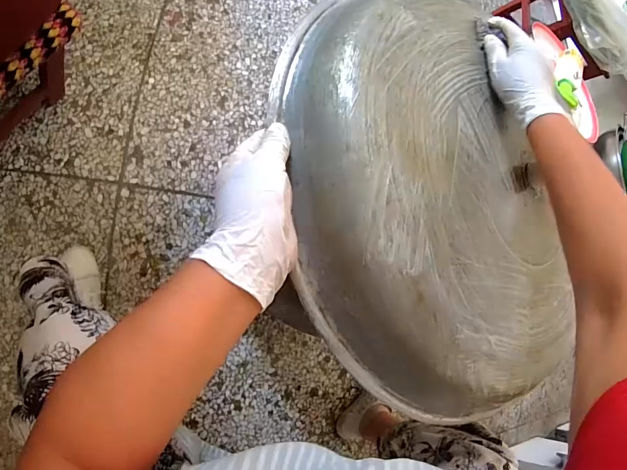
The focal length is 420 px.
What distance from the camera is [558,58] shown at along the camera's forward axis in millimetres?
930

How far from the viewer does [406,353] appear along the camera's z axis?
32.8cm

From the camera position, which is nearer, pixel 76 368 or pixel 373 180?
pixel 76 368

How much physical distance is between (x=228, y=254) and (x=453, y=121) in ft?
0.788

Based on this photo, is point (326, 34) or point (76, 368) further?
point (326, 34)

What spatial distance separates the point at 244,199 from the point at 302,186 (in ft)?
0.199

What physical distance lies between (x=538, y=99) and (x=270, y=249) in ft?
0.932

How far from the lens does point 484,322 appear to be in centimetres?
34.7

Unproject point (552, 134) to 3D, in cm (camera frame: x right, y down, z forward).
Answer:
(21.0, -9.4, 31.6)

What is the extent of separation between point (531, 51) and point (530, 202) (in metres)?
0.166

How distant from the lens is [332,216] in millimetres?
309

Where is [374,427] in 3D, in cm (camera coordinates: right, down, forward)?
(12.8, 39.2, 77.6)

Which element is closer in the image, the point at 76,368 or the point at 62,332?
the point at 76,368

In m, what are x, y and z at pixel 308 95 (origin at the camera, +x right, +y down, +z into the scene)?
(-0.004, -0.115, 0.328)

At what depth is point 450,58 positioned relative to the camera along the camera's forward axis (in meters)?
0.374

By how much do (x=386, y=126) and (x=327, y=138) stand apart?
0.049m

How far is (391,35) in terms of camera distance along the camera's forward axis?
341 mm

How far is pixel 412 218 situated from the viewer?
0.316m

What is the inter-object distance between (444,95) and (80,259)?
610mm

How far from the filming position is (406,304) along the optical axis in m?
0.313

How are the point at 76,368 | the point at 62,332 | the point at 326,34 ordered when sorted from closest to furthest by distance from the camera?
the point at 76,368 → the point at 62,332 → the point at 326,34

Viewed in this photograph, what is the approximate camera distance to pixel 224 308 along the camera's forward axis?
9.94 inches

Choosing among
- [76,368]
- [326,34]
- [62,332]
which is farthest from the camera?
[326,34]
